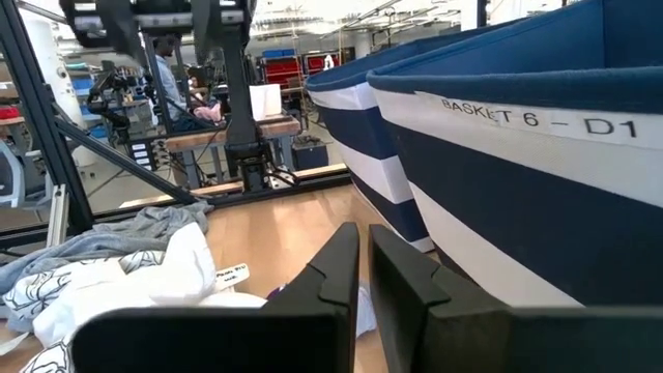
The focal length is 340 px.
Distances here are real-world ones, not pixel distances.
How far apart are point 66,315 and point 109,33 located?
29.6cm

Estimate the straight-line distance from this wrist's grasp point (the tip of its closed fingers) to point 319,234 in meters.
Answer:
0.475

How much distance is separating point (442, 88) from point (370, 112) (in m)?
0.222

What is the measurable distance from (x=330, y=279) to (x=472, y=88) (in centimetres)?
10.4

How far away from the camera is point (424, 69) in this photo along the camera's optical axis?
1.008 feet

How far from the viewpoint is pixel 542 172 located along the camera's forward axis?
0.402ft

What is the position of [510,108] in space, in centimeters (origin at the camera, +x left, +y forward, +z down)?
(-6.4, 11.9, -2.8)

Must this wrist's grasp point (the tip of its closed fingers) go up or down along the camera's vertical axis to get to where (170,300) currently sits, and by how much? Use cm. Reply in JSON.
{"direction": "down", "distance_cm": 10.1}

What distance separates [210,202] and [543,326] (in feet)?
2.589

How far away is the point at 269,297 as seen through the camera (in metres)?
0.421

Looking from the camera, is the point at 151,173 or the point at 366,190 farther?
the point at 151,173

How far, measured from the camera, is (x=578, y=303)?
5.61 inches

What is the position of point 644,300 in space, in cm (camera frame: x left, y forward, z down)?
(-10.2, 10.8, 3.7)

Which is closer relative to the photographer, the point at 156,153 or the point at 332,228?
the point at 332,228

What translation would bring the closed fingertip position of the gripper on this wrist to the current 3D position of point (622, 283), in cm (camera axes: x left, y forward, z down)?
(-8.9, 0.4, 1.4)

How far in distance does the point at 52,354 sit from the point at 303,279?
1.130 ft

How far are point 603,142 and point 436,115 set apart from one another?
0.095 meters

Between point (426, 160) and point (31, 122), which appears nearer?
point (426, 160)

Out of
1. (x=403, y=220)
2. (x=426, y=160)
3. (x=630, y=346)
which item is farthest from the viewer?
(x=403, y=220)

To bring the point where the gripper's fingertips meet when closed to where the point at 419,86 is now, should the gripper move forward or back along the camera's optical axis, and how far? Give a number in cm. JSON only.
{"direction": "forward", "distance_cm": 7.2}

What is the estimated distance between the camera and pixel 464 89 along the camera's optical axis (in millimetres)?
140

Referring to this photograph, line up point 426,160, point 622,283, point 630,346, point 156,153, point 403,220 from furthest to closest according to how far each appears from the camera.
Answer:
1. point 156,153
2. point 403,220
3. point 426,160
4. point 622,283
5. point 630,346

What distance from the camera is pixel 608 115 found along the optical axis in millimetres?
86

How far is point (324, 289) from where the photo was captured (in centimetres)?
6.4

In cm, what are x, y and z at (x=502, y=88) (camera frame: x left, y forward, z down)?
(-6.0, 11.7, -3.5)

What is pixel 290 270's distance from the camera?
1.571 feet

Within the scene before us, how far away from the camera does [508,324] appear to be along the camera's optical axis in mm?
38
